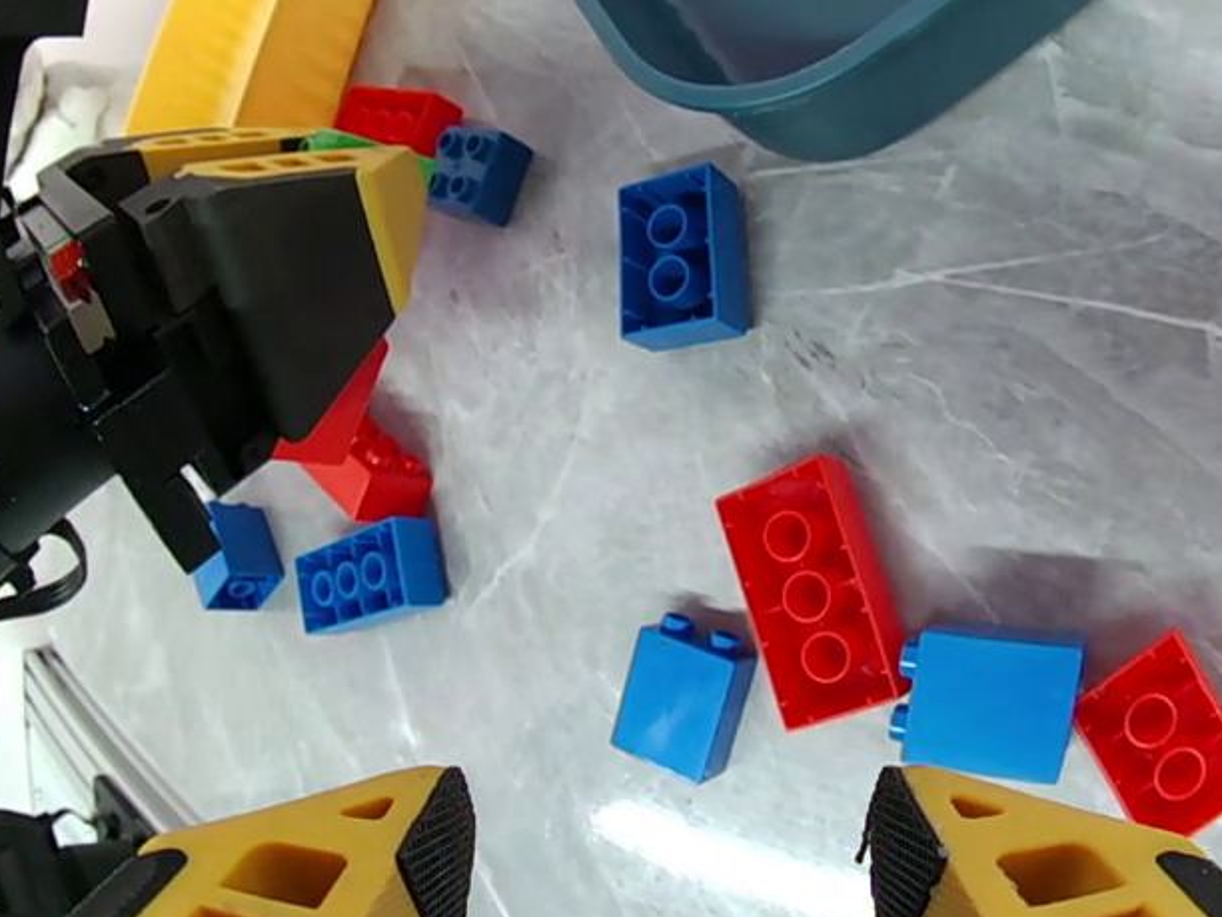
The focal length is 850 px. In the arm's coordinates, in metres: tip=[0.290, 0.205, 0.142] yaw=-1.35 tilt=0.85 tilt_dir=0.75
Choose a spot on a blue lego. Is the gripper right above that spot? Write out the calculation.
Blue lego: at (687, 684)
Going straight down, the gripper lands at: (903, 692)
Error right in the image: about -0.065 m
Error up in the image: about -0.002 m
Image right, in the arm's axes = (cos(yaw), sin(yaw)) = (cos(-1.35), sin(-1.35)) = (0.219, -0.976)
Image up, in the arm's axes = (-sin(yaw), cos(yaw)) = (0.976, 0.219)
Move = error right * image right + error up * image up = -0.065 * (0.219, -0.976) + (-0.002) * (0.976, 0.219) = (-0.016, 0.063) m
Target = tip + move = (0.290, 0.205) + (-0.016, 0.063) = (0.274, 0.268) m
Length of the move = sqrt((-0.016)^2 + 0.063^2) = 0.065 m
Lined up (within 0.02 m)? 0.065 >= 0.02, so no
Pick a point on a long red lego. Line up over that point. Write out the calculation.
Long red lego: at (815, 588)
Going straight down, the gripper lands at: (903, 692)
Error right in the image: about -0.027 m
Error up in the image: about 0.025 m
Image right, in the arm's axes = (cos(yaw), sin(yaw)) = (cos(-1.35), sin(-1.35)) = (0.219, -0.976)
Image up, in the arm's axes = (-sin(yaw), cos(yaw)) = (0.976, 0.219)
Move = error right * image right + error up * image up = -0.027 * (0.219, -0.976) + 0.025 * (0.976, 0.219) = (0.018, 0.032) m
Target = tip + move = (0.290, 0.205) + (0.018, 0.032) = (0.308, 0.237) m
Length of the move = sqrt(0.018^2 + 0.032^2) = 0.037 m
Lined up already (within 0.02 m)? 0.037 >= 0.02, so no
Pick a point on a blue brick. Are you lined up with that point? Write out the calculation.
Blue brick: at (378, 576)
Going straight down, the gripper lands at: (903, 692)
Error right in the image: about -0.190 m
Error up in the image: about 0.027 m
Image right, in the arm's axes = (cos(yaw), sin(yaw)) = (cos(-1.35), sin(-1.35)) = (0.219, -0.976)
Image up, in the arm's axes = (-sin(yaw), cos(yaw)) = (0.976, 0.219)
Move = error right * image right + error up * image up = -0.190 * (0.219, -0.976) + 0.027 * (0.976, 0.219) = (-0.015, 0.191) m
Target = tip + move = (0.290, 0.205) + (-0.015, 0.191) = (0.275, 0.396) m
Length of the move = sqrt((-0.015)^2 + 0.191^2) = 0.192 m
Lined up (within 0.02 m)? 0.192 >= 0.02, so no
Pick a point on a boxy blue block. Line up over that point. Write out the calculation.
Boxy blue block: at (238, 580)
Going straight down, the gripper lands at: (903, 692)
Error right in the image: about -0.281 m
Error up in the image: about 0.022 m
Image right, in the arm's axes = (cos(yaw), sin(yaw)) = (cos(-1.35), sin(-1.35)) = (0.219, -0.976)
Image up, in the arm's axes = (-sin(yaw), cos(yaw)) = (0.976, 0.219)
Move = error right * image right + error up * image up = -0.281 * (0.219, -0.976) + 0.022 * (0.976, 0.219) = (-0.040, 0.279) m
Target = tip + move = (0.290, 0.205) + (-0.040, 0.279) = (0.250, 0.484) m
Length of the move = sqrt((-0.040)^2 + 0.279^2) = 0.282 m
Lined up already (within 0.02 m)? 0.282 >= 0.02, so no
